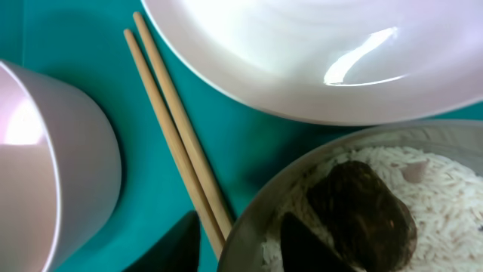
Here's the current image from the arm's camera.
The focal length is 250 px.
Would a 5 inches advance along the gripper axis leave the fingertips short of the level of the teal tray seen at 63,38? no
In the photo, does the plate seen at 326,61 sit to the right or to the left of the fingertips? right
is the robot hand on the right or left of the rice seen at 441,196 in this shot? left
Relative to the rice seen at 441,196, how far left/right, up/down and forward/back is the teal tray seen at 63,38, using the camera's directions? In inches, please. left: 7.4 / up: 3.3 / forward: 2.4
